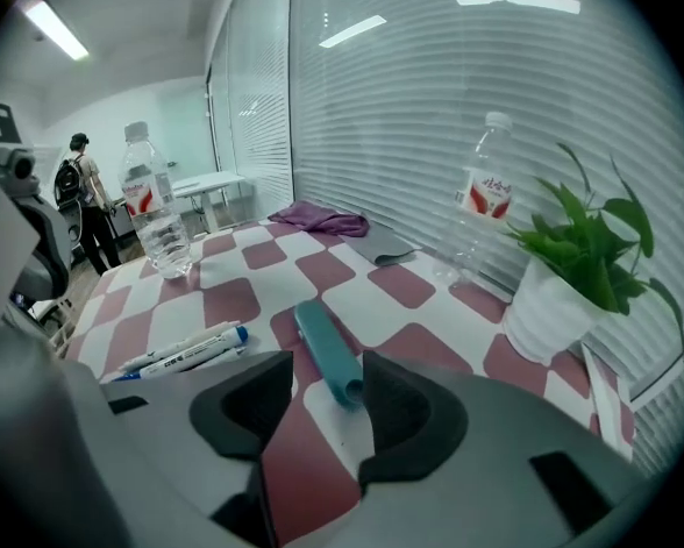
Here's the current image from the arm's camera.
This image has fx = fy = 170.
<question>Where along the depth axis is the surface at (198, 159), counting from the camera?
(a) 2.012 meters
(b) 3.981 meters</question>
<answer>(a)</answer>
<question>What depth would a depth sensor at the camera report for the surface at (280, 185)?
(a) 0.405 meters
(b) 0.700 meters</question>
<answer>(b)</answer>
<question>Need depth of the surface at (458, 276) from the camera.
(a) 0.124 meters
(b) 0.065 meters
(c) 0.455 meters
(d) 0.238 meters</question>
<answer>(d)</answer>
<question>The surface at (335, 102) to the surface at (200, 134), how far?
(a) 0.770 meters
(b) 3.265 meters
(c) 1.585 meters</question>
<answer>(b)</answer>
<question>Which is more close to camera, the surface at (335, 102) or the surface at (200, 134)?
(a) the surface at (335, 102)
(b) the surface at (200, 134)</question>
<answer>(a)</answer>
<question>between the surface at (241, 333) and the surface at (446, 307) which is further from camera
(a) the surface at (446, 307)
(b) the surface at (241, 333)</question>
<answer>(a)</answer>
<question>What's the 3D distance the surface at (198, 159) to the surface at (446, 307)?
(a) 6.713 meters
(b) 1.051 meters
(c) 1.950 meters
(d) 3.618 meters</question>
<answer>(d)</answer>
